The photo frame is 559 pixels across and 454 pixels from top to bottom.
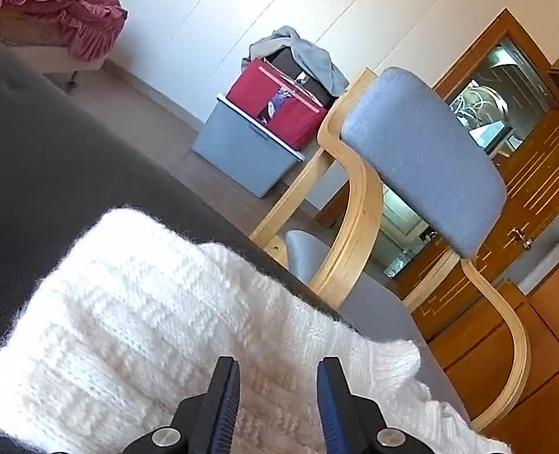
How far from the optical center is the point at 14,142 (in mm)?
212

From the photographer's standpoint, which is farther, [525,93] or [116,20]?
[525,93]

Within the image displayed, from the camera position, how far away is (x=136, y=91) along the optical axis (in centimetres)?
218.1

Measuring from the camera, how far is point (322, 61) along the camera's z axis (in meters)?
1.793

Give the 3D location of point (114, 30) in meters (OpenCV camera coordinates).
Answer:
(-0.776, -0.963, 1.456)

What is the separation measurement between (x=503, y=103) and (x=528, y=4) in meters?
0.850

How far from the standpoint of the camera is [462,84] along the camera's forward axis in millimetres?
2124

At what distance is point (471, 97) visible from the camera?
2397 mm

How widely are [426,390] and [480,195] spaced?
0.625m

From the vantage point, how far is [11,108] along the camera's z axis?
236mm

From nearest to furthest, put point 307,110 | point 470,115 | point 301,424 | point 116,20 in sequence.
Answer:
1. point 301,424
2. point 116,20
3. point 307,110
4. point 470,115

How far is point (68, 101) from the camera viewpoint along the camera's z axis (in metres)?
0.308

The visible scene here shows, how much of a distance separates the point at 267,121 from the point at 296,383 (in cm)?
182.0

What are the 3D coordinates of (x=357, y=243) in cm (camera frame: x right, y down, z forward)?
(8.2, 1.6, 38.1)

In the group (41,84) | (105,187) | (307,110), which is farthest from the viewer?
(307,110)

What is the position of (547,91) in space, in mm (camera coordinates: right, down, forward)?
(1955, -1068, 2066)

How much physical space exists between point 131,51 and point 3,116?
7.715 ft

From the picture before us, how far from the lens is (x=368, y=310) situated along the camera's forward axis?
62.6cm

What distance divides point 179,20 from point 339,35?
3.335 ft

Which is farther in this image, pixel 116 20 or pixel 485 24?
pixel 485 24

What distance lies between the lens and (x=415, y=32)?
2.014 metres

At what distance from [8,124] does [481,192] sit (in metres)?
0.858

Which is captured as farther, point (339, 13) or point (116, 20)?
point (339, 13)
